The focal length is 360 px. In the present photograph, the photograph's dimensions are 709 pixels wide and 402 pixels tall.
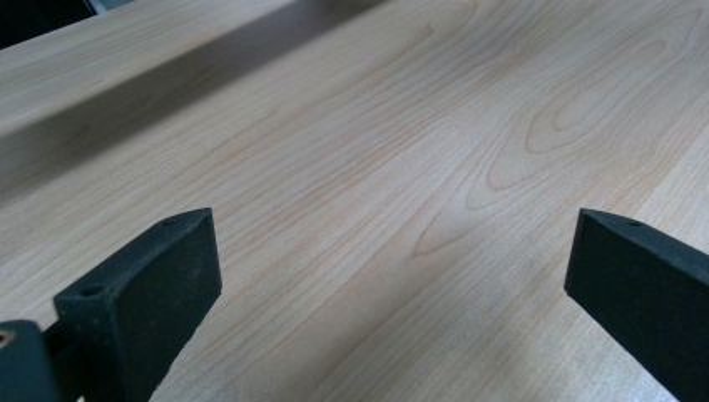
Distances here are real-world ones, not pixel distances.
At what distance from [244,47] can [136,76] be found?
89mm

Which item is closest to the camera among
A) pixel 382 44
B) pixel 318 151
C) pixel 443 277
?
pixel 443 277

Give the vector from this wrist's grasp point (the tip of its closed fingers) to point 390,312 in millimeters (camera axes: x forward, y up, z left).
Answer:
(13, -31, -3)

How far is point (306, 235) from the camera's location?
0.507ft

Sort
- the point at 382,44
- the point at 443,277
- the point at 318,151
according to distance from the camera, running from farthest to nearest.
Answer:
the point at 382,44, the point at 318,151, the point at 443,277

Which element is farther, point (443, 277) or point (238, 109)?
point (238, 109)

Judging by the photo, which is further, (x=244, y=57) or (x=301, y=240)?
(x=244, y=57)

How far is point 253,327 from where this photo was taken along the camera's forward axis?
130mm

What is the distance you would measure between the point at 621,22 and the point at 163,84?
1.054ft

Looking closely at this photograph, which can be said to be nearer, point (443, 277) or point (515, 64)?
point (443, 277)

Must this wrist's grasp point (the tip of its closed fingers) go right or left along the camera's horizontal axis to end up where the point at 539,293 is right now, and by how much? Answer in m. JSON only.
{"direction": "right", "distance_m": 0.053}

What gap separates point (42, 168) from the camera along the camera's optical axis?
0.717 ft

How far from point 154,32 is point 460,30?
0.950 feet

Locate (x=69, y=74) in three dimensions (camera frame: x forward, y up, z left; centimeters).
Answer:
(31.0, 10.9, 24.6)

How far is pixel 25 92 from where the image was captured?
296 millimetres

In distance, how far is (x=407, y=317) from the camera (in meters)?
0.12

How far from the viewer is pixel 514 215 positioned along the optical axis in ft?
0.48

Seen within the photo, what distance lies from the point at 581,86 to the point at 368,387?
0.621ft

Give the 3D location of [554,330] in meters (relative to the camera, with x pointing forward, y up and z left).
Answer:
(0.114, -0.041, -0.063)

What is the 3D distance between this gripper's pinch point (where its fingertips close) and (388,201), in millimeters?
48

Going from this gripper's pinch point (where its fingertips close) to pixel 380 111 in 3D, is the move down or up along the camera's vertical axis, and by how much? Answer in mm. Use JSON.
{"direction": "up", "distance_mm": 59}

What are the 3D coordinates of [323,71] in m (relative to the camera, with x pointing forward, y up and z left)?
(0.248, 0.089, 0.021)

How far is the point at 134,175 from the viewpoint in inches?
7.88

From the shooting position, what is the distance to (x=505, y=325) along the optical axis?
0.385 feet

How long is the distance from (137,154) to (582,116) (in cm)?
24.4

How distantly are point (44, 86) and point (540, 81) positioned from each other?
14.89 inches

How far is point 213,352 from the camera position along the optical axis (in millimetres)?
125
